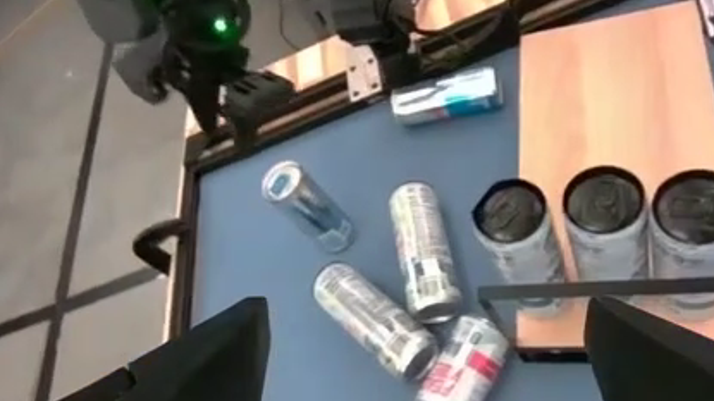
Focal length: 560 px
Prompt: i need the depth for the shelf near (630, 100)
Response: I'd estimate 58.4cm.

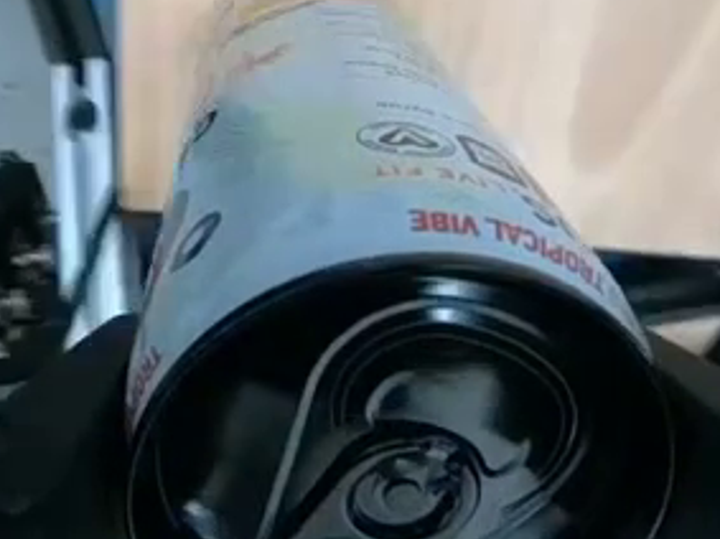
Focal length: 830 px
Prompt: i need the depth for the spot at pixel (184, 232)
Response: I'd estimate 9.8cm.

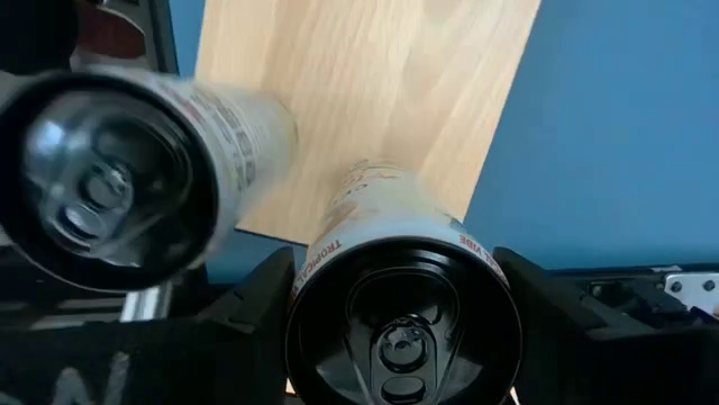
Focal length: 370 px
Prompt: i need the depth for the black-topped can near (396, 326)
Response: I'd estimate 8.4cm.

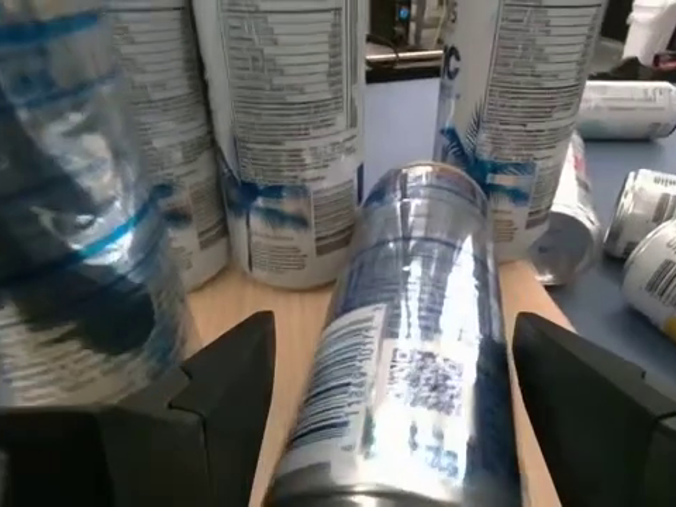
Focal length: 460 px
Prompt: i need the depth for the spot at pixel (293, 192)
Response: I'd estimate 17.2cm.

